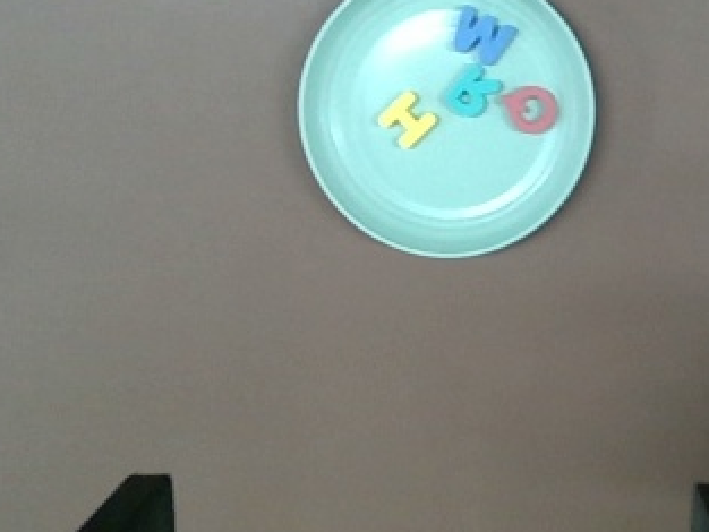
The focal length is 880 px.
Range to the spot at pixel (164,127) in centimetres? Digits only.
65.0
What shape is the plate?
The plate is round.
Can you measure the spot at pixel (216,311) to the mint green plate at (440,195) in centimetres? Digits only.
19.2
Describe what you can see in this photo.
A mint green plate sits near the top of a plain greyish-brown surface, with four colourful letters on it. The letters are blue, teal, yellow and a pinkish red. Dark gripper tips show at the bottom left and bottom right edges.
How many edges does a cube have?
A cube has 12 edges.
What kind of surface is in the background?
A plain greyish-brown surface.
